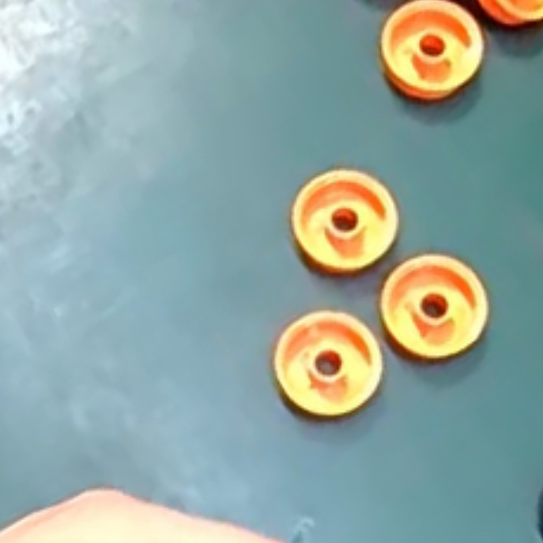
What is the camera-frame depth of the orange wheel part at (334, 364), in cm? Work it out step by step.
Opposite edges: (271, 364), (383, 364)
Physical span parallel to the image plane ≈ 2.8 cm
Apparent span = 383 − 271 = 112 px
Focal length ≈ 1370 px
Depth = focal length × physical span / apparent span = 1370 × 2.8 / 112 = 34.2 cm
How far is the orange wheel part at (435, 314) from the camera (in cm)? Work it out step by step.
Opposite edges: (379, 307), (490, 307)
Physical span parallel to the image plane ≈ 2.8 cm
Apparent span = 490 − 379 = 111 px
Depth = focal length × physical span / apparent span = 1370 × 2.8 / 111 = 34.6 cm
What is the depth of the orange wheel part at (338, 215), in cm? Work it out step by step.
Opposite edges: (290, 221), (399, 221)
Physical span parallel to the image plane ≈ 2.8 cm
Apparent span = 399 − 290 = 109 px
Depth = focal length × physical span / apparent span = 1370 × 2.8 / 109 = 35.2 cm
